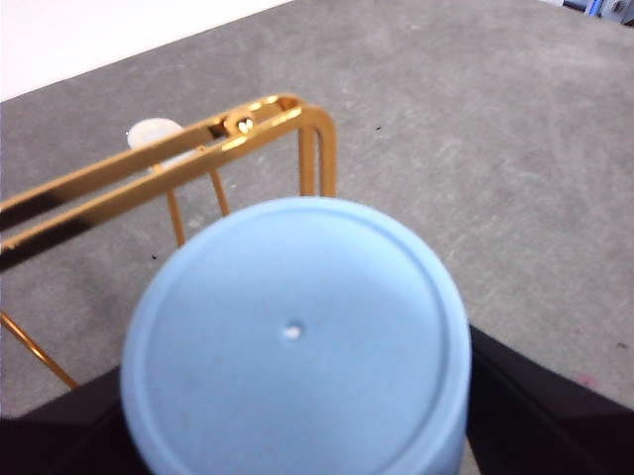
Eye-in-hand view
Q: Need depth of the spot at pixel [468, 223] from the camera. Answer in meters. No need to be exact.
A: 0.33
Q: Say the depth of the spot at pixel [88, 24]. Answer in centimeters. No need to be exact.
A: 47
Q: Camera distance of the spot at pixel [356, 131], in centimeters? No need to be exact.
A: 41
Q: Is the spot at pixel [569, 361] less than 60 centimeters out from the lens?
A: Yes
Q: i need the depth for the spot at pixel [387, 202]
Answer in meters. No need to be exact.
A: 0.35
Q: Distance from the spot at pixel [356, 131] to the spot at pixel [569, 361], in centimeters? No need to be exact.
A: 25
